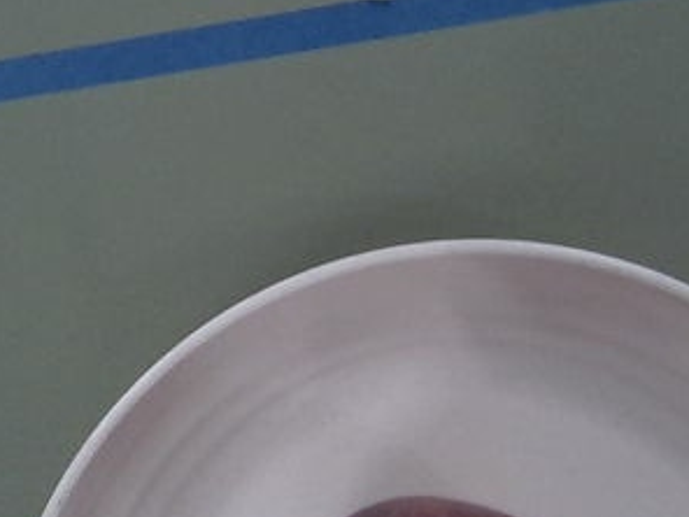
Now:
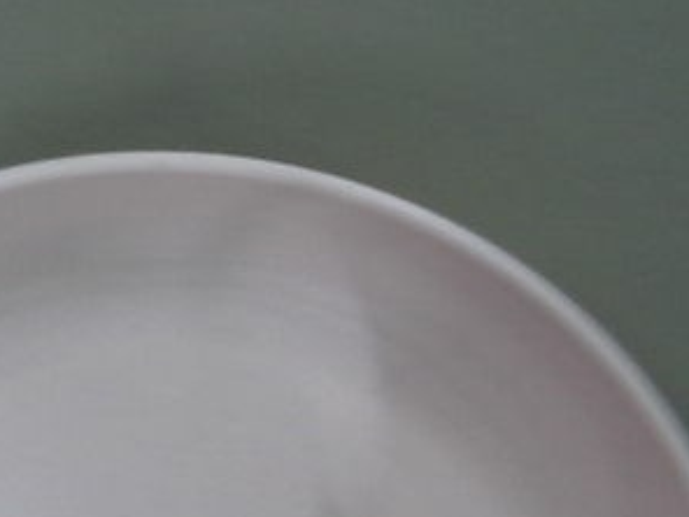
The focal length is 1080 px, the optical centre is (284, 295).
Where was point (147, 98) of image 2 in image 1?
[413, 202]
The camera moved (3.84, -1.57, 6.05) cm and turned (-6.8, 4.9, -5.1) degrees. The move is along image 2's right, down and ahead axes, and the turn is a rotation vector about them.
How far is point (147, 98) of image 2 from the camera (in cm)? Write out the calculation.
Same point in image 1: (413, 202)
Lens distortion: small
Corrected for the turn = (413, 202) rotated by (6.8, -4.9, 5.1) degrees = (335, 80)
Parallax in x = 335 − 147 = 188 px
Pixels from centre = 335 − 284 = 51 px
Depth = (focal length × move right − pixels from centre × move ahead) / parallax = (1080 × 3.84 − 51 × 6.05) / 188 = (4147.2 − 308.55) / 188 = 3838.65 / 188 = 20.4 cm
